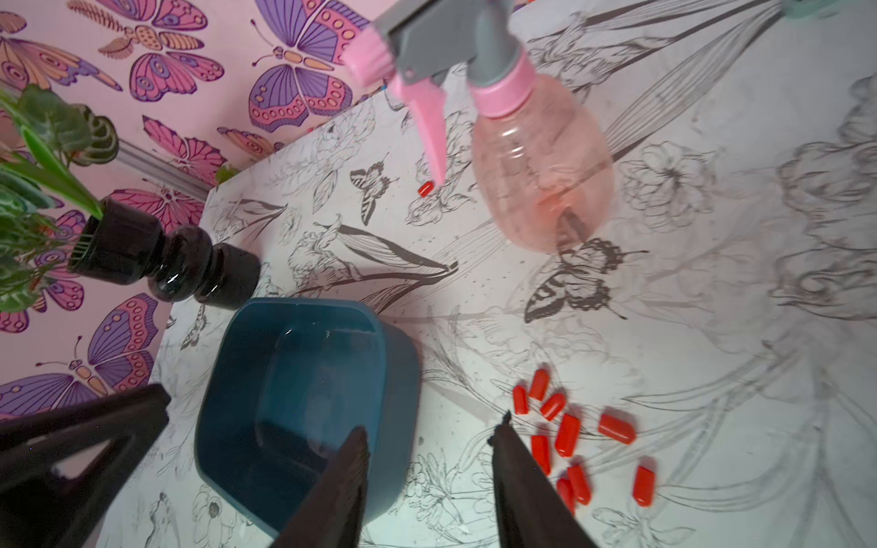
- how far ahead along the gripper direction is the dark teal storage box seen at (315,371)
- 193mm.
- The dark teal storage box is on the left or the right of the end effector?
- Left.
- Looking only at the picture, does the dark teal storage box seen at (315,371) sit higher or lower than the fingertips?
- Higher.
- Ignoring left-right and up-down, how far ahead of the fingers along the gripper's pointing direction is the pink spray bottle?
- 113mm.
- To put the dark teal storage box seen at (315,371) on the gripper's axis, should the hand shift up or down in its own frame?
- Down.
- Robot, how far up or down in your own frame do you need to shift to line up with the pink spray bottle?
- Up by 62mm.
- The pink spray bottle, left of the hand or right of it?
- Right.
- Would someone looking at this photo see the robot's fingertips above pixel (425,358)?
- No.
